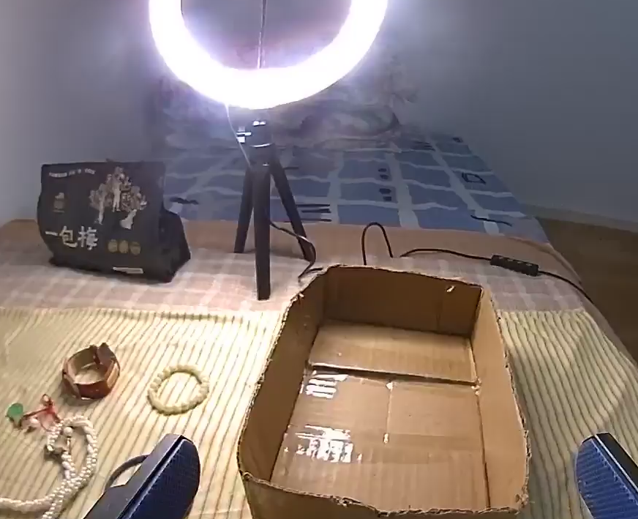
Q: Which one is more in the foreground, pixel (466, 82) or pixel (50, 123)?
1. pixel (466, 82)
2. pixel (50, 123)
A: 2
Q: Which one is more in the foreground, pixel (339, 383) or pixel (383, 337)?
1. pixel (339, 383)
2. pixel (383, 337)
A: 1
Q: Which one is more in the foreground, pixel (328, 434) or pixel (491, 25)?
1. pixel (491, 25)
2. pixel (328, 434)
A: 2
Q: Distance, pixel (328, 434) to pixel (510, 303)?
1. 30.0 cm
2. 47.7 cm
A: 1
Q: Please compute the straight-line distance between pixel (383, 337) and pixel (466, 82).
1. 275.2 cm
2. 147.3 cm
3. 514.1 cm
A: 2
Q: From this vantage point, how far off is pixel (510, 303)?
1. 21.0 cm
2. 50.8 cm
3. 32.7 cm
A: 2
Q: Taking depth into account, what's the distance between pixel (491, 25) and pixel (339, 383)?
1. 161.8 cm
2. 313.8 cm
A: 1
